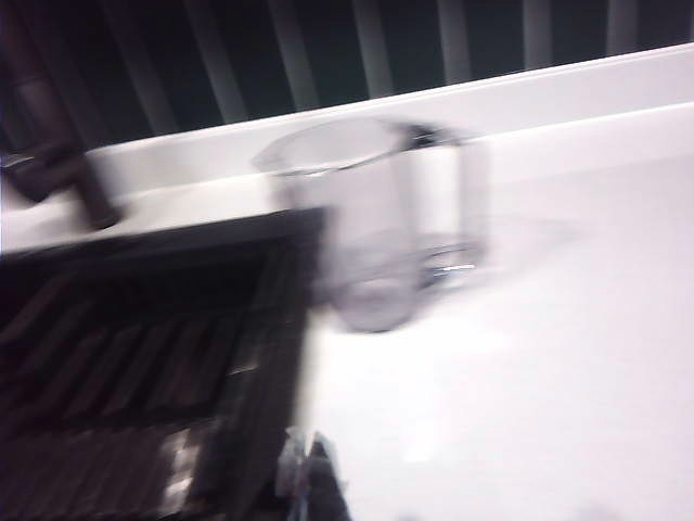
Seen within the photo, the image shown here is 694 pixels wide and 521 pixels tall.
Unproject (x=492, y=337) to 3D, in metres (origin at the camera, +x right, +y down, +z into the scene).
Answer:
(0.073, 0.041, 0.257)

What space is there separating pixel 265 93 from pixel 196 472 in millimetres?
385

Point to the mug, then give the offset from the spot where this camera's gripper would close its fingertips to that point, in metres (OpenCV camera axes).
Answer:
(374, 233), offset (0.019, -0.049, 0.145)

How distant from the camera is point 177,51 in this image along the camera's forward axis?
48.6 centimetres

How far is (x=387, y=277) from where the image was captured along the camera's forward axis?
0.843 ft

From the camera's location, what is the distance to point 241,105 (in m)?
0.511

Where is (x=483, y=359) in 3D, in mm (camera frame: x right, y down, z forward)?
(64, 50, 244)

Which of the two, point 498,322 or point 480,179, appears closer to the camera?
point 498,322

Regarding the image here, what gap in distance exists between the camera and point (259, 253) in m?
0.398

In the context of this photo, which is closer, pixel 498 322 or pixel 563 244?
pixel 498 322

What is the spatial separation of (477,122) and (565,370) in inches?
12.99

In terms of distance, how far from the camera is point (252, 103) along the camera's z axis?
509 mm

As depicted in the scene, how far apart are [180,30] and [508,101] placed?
32.5 cm

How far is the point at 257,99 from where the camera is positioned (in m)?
0.507

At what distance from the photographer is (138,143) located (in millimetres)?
531

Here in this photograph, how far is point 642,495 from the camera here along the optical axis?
0.173m

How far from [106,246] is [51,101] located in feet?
0.450

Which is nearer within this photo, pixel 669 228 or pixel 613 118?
pixel 669 228
